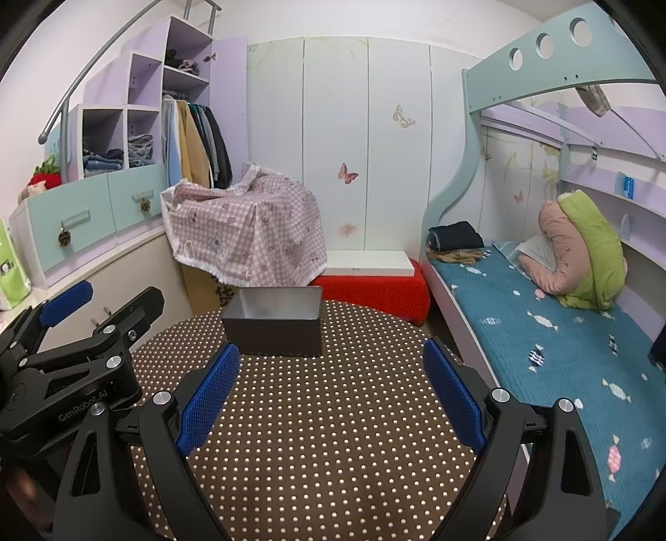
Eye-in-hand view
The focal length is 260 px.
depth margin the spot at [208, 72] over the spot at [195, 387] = 106cm
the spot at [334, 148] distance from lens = 144cm
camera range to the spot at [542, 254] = 108cm
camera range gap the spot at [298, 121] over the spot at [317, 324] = 104cm
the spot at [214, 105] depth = 125cm
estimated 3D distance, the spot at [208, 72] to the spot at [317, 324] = 178cm
